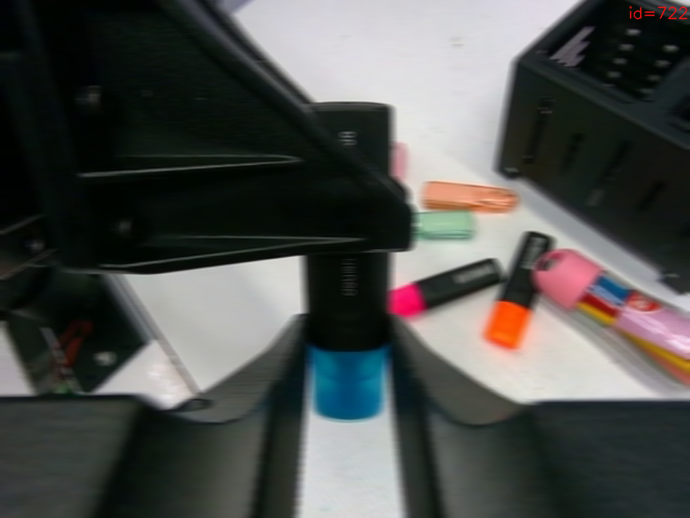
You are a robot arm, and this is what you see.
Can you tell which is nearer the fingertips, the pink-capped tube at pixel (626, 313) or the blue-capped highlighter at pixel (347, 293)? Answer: blue-capped highlighter
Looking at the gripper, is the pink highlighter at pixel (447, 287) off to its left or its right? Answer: right
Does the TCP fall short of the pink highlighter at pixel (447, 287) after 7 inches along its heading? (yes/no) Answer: No
